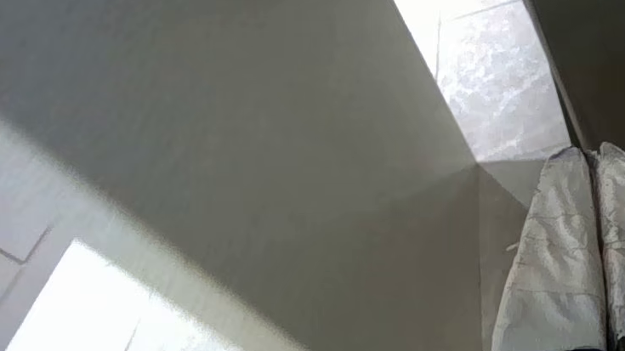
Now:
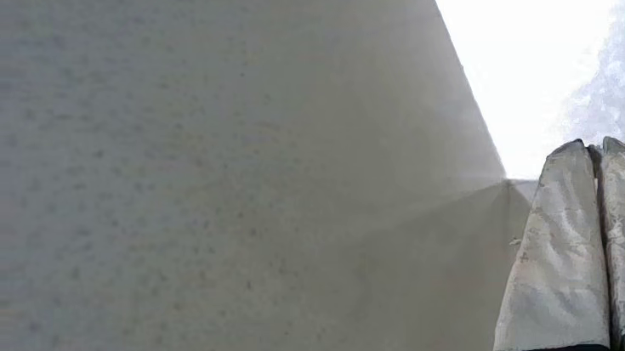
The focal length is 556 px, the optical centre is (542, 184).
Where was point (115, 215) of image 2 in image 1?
[32, 109]
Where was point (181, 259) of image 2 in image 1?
[95, 148]
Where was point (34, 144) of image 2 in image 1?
out of view
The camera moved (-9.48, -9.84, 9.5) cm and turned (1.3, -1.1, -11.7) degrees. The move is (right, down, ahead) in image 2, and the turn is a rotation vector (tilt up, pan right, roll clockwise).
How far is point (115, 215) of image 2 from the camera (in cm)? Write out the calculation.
In image 1: (32, 109)
Lens distortion: too large to triangulate
Depth ≈ 20.4 cm
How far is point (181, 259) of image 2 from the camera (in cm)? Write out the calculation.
In image 1: (95, 148)
Lens distortion: too large to triangulate
Depth ≈ 23.4 cm
